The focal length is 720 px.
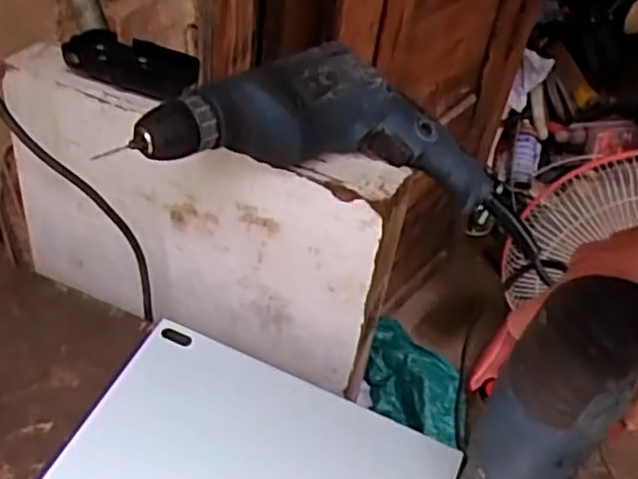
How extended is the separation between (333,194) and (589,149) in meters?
1.487

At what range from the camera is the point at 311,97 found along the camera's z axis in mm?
505

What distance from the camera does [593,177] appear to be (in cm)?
110.5

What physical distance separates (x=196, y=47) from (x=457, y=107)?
0.556 metres

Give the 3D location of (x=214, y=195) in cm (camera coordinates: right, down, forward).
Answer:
(-8.6, -3.6, 59.0)

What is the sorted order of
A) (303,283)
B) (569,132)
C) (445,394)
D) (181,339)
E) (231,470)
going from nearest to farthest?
1. (231,470)
2. (181,339)
3. (303,283)
4. (445,394)
5. (569,132)

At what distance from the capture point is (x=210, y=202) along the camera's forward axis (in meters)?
0.597

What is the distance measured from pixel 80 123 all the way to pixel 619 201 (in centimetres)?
81.8

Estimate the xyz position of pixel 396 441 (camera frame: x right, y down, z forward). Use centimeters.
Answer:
(5.4, 14.0, 50.0)

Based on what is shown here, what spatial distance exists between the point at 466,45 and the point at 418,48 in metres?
0.165

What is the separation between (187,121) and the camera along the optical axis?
1.517 feet

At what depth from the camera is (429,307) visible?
1578mm

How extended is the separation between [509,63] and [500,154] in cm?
45.6

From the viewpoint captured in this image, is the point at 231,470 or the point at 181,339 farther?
the point at 181,339

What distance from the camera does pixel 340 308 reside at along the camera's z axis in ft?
1.950

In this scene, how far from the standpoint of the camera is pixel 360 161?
1.830ft

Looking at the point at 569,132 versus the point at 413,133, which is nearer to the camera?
the point at 413,133

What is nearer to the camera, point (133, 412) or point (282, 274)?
point (133, 412)

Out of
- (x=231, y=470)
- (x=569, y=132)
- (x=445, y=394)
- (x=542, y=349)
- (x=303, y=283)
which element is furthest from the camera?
(x=569, y=132)

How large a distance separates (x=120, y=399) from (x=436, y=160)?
29.4 cm

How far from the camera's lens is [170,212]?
2.047 feet

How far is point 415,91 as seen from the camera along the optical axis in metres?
1.067

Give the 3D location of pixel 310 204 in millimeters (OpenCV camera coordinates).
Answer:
(-6, -27, 545)
